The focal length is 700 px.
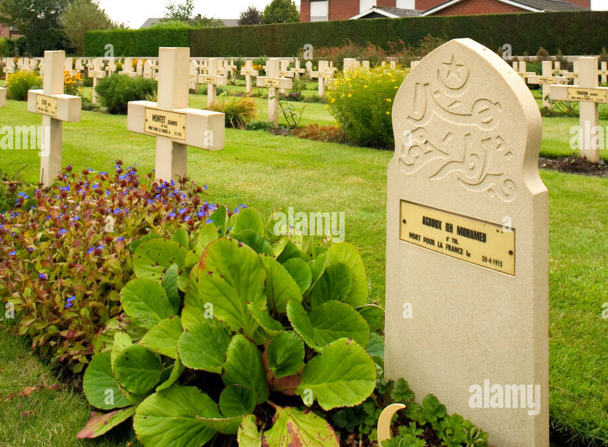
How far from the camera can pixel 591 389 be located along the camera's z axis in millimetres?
3250

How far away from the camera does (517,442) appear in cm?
261

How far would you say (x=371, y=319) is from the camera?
3376 mm

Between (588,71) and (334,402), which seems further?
(588,71)

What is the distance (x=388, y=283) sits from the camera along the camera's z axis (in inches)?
124

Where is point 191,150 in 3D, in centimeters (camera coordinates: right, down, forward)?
(-161, -104, 1004)

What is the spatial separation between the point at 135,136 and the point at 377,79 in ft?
13.6

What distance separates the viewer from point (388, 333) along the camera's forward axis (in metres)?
3.15

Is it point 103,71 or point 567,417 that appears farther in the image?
point 103,71

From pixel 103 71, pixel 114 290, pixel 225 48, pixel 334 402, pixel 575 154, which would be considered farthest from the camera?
pixel 225 48

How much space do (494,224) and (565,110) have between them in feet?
41.2

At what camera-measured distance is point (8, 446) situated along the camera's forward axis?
2.91 m

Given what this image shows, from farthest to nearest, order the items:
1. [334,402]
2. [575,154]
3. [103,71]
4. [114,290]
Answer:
[103,71] > [575,154] > [114,290] > [334,402]

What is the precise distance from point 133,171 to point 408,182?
3144 millimetres

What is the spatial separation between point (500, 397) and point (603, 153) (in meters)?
7.53

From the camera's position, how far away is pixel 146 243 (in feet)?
11.4

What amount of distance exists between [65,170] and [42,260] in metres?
1.46

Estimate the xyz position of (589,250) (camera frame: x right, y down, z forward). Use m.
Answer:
(2.11, 0.20, 5.15)

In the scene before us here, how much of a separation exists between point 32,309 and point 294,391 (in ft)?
6.24

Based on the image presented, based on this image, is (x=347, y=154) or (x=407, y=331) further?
(x=347, y=154)

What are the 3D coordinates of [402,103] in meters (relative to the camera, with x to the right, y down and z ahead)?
(0.42, -0.51, 3.01)

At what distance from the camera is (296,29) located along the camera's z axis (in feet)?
106

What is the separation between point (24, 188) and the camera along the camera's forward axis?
7.35 meters
